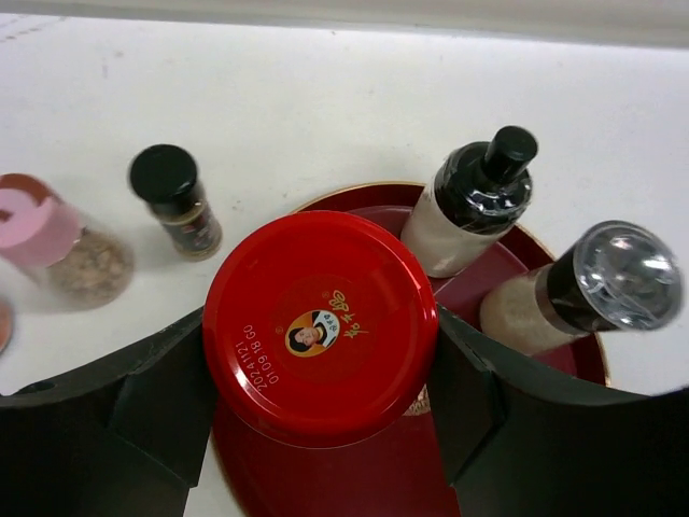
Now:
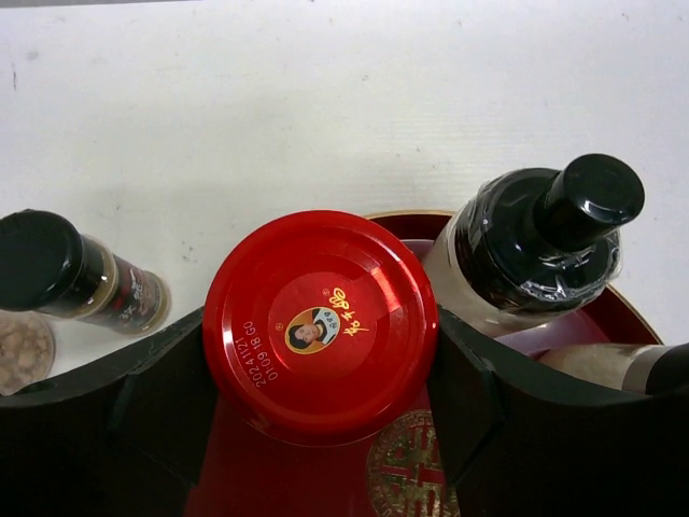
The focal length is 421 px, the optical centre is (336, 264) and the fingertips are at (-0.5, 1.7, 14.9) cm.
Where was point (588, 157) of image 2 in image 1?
[509, 128]
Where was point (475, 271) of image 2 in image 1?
[447, 201]
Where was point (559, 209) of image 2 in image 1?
[494, 158]
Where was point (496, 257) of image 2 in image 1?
[460, 191]
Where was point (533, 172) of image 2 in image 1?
[481, 144]
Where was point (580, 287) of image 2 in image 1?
[510, 209]
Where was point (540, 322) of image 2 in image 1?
[487, 240]
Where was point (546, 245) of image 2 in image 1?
[490, 182]
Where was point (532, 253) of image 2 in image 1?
[481, 188]
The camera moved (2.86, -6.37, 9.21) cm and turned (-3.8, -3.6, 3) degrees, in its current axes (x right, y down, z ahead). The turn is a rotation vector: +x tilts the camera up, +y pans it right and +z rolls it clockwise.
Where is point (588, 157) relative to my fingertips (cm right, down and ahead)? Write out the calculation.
In image 1: (509, 128)
Lens distortion: small
Without the rotation = (509, 128) rotated by (3.8, 3.6, -3) degrees = (537, 82)
Disparity in y = 82 - 157 = -75 px
Pixels from centre = 82 - 264 = -182 px
Depth = (focal length * move down - pixels from centre * move ahead) / disparity = (421 * (-6.37) - (-182) * 9.21) / (-75) = (-2681.77 - (-1676.22)) / (-75) = -1005.55 / (-75) = 13.4 cm
Right of the camera = (x - centre x) * depth / focal length = (588 - 336) * 13.4 / 421 = 8.0 cm
Down from the camera = (y - centre y) * depth / focal length = (157 - 264) * 13.4 / 421 = -3.4 cm
From the fingertips = (right, down, depth) - fingertips = (8.0, -3.4, 13.4) - (-0.5, 1.7, 14.9) = (8.5, -5.1, -1.5) cm
Between the fingers? no
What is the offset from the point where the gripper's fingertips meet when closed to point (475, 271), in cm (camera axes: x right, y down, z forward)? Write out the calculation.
In image 1: (447, 201)
Lens distortion: small
Without the rotation = (447, 201) rotated by (3.8, 3.6, -3) degrees = (473, 164)
Disparity in y = 164 - 271 = -107 px
Pixels from centre = 164 - 264 = -100 px
Depth = (focal length * move down - pixels from centre * move ahead) / disparity = (421 * (-6.37) - (-100) * 9.21) / (-107) = (-2681.77 - (-921)) / (-107) = -1760.77 / (-107) = 16.5 cm
Right of the camera = (x - centre x) * depth / focal length = (475 - 336) * 16.5 / 421 = 5.4 cm
Down from the camera = (y - centre y) * depth / focal length = (271 - 264) * 16.5 / 421 = 0.3 cm
From the fingertips = (right, down, depth) - fingertips = (5.4, 0.3, 16.5) - (-0.5, 1.7, 14.9) = (5.9, -1.4, 1.6) cm
Between the fingers? no
